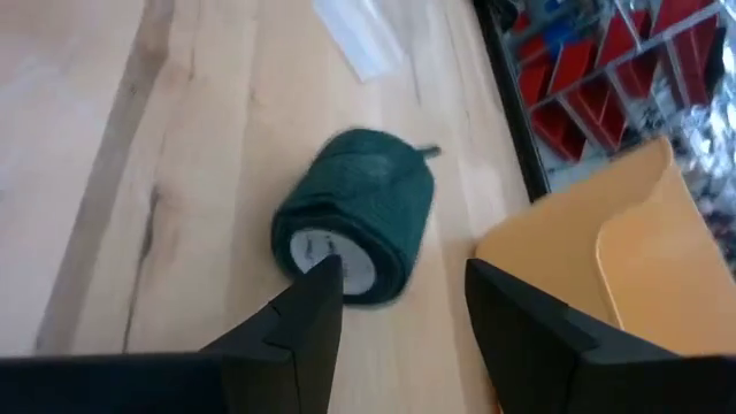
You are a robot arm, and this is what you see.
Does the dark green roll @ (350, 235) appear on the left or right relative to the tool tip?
left
